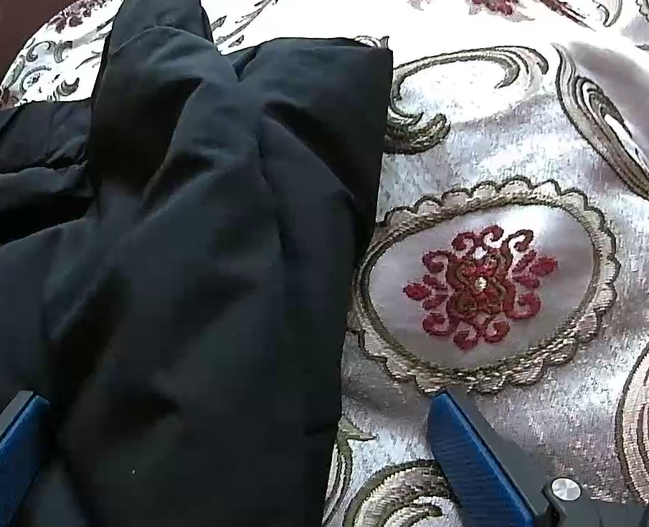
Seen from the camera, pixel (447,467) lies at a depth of 9 cm.
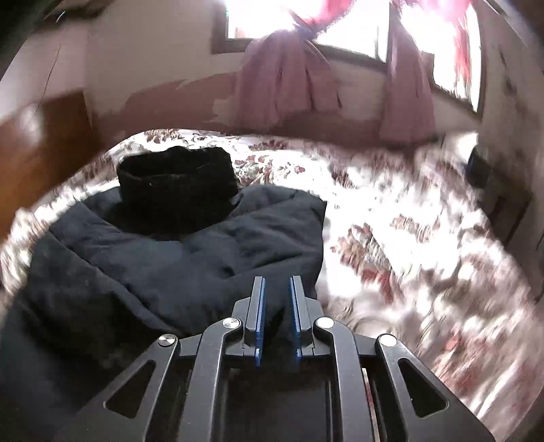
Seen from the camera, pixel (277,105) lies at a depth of 86 cm.
